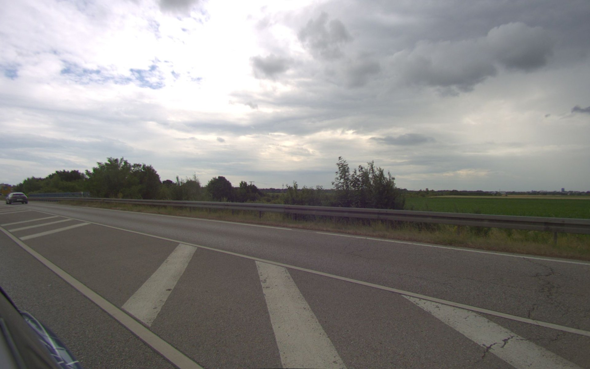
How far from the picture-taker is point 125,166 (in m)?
35.0

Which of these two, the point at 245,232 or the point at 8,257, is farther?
the point at 245,232

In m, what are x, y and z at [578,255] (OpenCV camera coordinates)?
(5.66, 1.39, 6.02)

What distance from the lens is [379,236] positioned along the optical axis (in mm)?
8728

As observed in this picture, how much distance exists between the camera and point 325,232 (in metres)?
10.0

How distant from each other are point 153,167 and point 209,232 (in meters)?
29.8

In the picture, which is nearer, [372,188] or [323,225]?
[323,225]

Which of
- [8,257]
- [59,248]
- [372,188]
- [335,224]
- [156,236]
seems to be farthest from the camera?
[372,188]

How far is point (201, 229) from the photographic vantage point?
35.4ft

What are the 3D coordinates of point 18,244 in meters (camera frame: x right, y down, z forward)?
(-7.57, 1.64, 8.55)

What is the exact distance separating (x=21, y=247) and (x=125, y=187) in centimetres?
2728

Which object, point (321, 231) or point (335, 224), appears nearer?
point (321, 231)

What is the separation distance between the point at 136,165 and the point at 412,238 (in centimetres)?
3789

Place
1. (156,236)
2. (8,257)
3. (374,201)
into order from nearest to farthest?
(8,257) → (156,236) → (374,201)

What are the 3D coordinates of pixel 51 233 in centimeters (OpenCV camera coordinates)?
(-829, 168, 1062)

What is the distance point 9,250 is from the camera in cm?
759

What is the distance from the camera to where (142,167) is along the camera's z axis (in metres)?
37.8

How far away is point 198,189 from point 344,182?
14.4 meters

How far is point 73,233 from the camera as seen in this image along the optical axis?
10.4 meters

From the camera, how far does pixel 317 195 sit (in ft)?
44.2

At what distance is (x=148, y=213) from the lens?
18845mm

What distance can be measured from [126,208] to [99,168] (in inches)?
686

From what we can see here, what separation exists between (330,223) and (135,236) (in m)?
6.47
